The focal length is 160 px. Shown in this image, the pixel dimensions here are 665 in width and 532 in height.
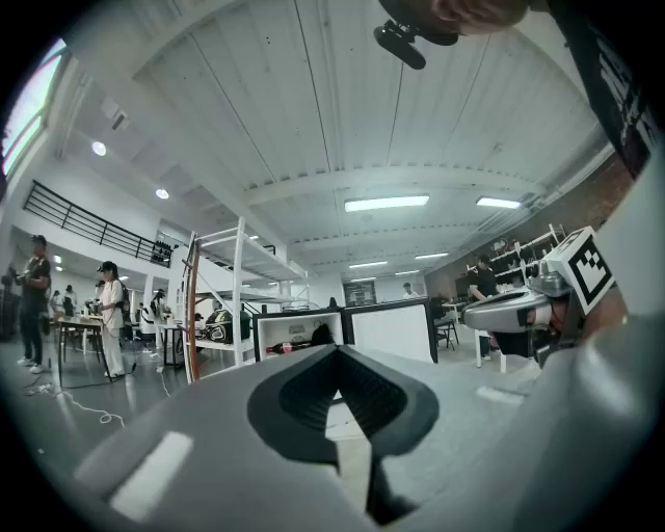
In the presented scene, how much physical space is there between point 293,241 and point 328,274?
1.764 meters

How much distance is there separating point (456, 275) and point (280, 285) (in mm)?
5457

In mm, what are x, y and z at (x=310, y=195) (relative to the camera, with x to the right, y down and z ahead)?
(-359, -1089, 2244)

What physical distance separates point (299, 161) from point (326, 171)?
1.226ft

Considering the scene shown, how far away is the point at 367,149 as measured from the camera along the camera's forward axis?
150.8cm

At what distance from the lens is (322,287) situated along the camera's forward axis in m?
4.930

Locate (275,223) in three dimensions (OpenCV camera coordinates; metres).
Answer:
(-1.132, -0.850, 2.899)

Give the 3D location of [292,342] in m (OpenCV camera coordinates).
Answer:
(-0.217, 0.396, 0.764)

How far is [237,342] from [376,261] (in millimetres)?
4251

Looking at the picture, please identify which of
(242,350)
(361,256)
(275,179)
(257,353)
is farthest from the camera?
(361,256)

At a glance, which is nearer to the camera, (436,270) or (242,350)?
(242,350)

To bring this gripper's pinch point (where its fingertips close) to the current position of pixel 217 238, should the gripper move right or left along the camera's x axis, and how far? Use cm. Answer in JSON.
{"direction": "left", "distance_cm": 101.0}

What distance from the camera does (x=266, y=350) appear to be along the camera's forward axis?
702 millimetres

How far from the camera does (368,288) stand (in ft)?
16.176

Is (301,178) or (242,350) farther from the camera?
(301,178)

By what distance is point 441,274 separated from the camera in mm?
4918

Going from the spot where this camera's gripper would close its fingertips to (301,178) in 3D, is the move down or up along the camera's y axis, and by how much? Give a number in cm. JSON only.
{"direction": "up", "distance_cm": 122.2}

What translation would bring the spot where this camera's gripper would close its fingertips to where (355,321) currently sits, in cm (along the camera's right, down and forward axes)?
(9.1, 19.2, 56.9)

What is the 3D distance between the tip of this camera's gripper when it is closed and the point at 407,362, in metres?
0.051

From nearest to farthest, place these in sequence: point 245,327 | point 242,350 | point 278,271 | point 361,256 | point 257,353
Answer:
point 257,353 < point 242,350 < point 245,327 < point 278,271 < point 361,256

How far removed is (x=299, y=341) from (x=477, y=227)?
503.7 cm

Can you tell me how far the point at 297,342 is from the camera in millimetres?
769

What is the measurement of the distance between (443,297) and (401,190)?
418.0 cm

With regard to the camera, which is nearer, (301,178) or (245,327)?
(245,327)

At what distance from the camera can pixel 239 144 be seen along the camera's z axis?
125.7 cm

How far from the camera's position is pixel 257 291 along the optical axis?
49.24 inches

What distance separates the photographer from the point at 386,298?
481.9 cm
